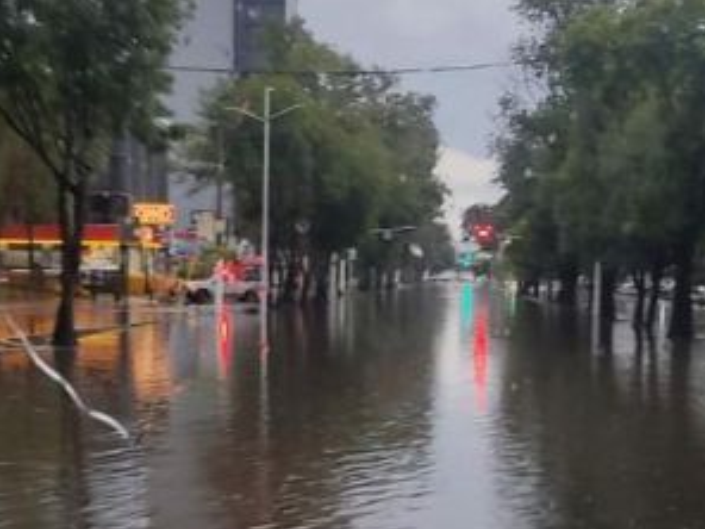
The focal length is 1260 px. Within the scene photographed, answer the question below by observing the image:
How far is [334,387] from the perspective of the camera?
59.3ft

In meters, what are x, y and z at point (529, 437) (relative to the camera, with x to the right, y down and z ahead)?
(1.81, 1.76, 12.77)

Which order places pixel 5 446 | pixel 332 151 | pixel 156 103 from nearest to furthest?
pixel 5 446 → pixel 156 103 → pixel 332 151

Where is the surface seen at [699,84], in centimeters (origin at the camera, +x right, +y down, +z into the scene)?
(796, -413, 2866)

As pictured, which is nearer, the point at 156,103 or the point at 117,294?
the point at 156,103

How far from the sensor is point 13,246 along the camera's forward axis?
70.0 m

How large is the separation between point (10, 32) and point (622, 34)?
16.3 m

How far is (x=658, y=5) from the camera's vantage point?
98.5 ft

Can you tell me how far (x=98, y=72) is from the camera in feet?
75.1

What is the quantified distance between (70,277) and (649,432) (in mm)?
15667

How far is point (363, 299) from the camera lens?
7881 cm

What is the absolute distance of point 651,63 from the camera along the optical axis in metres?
30.3

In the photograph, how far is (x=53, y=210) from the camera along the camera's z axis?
55.4 m

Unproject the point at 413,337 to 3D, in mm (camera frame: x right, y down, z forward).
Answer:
(1581, 1883, 32530)

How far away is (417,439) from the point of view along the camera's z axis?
12.5 metres

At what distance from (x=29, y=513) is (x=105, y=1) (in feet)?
50.0

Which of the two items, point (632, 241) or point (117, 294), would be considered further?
point (117, 294)

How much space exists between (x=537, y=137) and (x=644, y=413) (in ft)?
110

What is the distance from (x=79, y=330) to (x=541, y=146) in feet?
75.5

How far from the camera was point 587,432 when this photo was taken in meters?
13.3

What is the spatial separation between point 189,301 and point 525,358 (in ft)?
108

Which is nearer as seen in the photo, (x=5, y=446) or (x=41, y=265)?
(x=5, y=446)

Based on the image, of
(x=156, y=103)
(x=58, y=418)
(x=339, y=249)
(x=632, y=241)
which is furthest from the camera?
(x=339, y=249)
